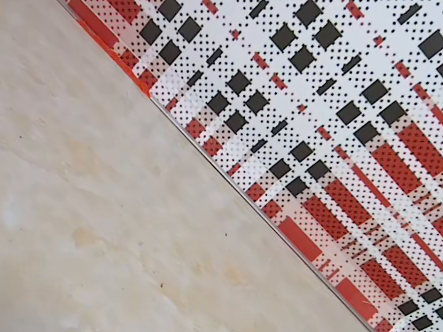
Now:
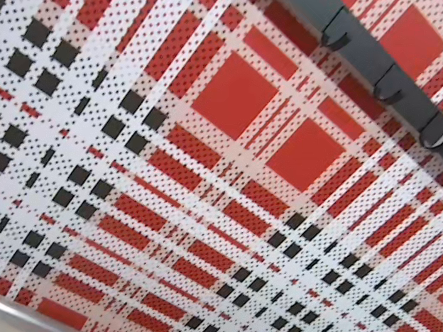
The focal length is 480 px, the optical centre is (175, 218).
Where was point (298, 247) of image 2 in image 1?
out of view
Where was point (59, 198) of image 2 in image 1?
[345, 113]
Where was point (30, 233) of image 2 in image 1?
[301, 143]
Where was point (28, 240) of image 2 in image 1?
[295, 151]
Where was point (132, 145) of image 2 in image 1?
out of view
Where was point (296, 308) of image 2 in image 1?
out of view
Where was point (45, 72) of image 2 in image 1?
out of view
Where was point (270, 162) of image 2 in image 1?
out of view
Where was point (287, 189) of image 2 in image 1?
out of view
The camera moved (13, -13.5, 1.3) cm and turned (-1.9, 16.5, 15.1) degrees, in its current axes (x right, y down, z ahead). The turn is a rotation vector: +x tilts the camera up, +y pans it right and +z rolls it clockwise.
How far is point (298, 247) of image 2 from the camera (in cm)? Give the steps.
Same point in image 1: out of view, so can't triangulate
Depth by eye ≈ 63.8 cm
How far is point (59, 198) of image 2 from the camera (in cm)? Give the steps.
Same point in image 1: (345, 113)
Lens distortion: small, but non-square pixels can throw off triangulation
Depth by eye ≈ 55.6 cm
